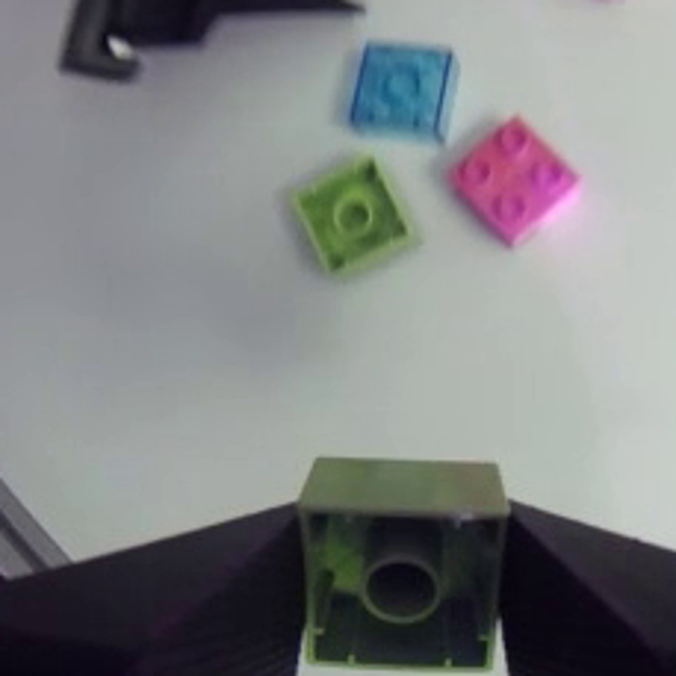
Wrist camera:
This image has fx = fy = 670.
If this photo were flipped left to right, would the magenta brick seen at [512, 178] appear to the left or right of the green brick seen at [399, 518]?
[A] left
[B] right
A
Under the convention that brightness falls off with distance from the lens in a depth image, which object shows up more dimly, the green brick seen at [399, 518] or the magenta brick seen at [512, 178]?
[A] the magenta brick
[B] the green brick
A
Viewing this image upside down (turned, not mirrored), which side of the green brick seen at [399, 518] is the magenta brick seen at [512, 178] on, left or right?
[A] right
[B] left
B
